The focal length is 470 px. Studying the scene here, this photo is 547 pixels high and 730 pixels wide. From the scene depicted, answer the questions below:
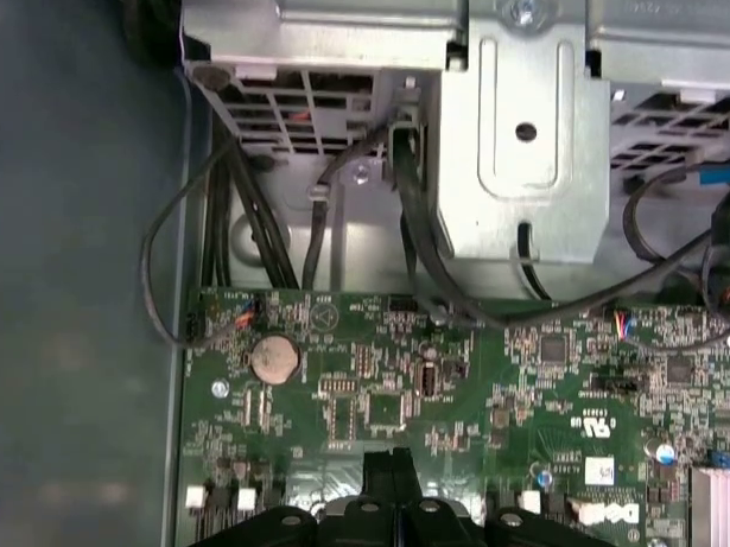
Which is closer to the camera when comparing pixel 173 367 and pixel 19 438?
pixel 19 438

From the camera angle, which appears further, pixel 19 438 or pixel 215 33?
pixel 215 33

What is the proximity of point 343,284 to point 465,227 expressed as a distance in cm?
10.3

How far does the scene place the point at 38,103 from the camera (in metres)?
0.111

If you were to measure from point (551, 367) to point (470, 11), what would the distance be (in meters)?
0.148

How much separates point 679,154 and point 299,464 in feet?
0.679

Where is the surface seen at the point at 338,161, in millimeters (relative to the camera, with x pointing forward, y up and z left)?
(211, 50, 12)

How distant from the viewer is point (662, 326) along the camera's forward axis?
21.2 centimetres

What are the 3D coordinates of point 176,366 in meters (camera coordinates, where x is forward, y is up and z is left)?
(0.199, -0.039, 0.080)

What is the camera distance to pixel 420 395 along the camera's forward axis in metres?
0.205

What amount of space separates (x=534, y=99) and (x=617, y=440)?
159 mm

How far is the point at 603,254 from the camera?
8.90 inches

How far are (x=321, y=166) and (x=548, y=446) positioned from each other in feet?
0.541

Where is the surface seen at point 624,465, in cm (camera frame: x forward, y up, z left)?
(20.7, -8.5, -11.5)

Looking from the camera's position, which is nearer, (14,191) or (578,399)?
(14,191)

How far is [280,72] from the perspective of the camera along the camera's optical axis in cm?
13.9

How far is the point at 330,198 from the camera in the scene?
0.739 feet

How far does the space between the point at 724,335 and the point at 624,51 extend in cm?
14.7

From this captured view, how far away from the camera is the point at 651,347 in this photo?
0.688 ft

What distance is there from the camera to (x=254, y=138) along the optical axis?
197mm

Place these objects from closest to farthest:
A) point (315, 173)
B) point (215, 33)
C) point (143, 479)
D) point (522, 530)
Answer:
point (522, 530) < point (215, 33) < point (143, 479) < point (315, 173)

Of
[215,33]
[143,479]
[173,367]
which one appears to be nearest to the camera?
[215,33]

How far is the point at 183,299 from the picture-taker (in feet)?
0.663
